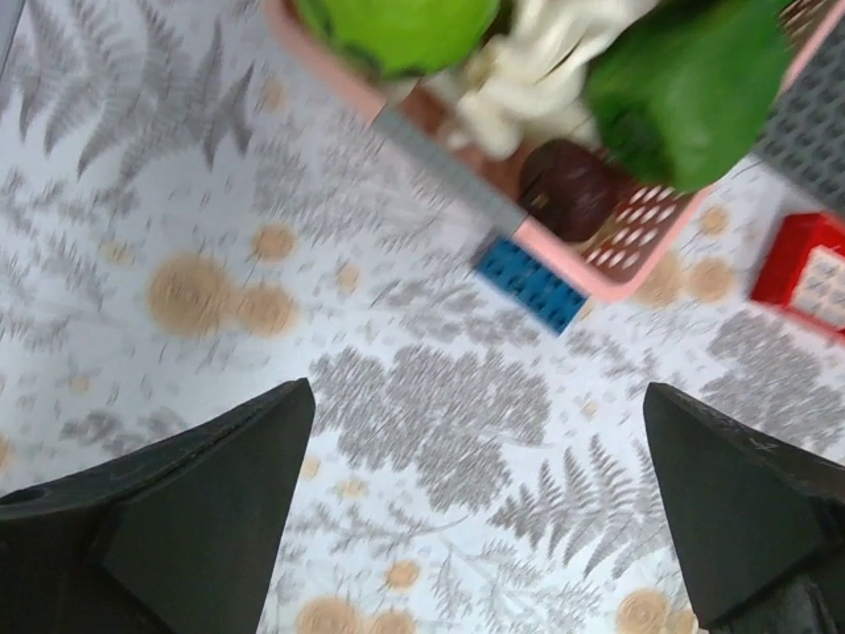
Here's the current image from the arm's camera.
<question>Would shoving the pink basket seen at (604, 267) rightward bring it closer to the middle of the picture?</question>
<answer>no</answer>
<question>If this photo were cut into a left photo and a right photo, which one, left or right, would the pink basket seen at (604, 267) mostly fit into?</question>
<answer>right</answer>
